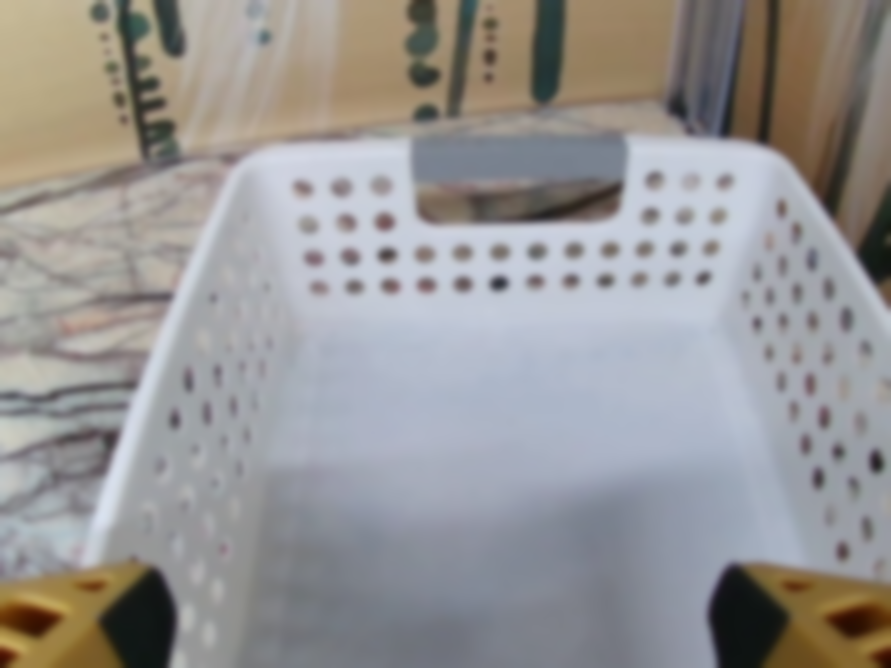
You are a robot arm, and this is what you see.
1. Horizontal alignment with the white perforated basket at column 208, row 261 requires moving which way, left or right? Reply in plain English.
For the white perforated basket at column 208, row 261, it's left.
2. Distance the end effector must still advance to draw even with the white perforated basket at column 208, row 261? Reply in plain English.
Approximately 4.2 inches.
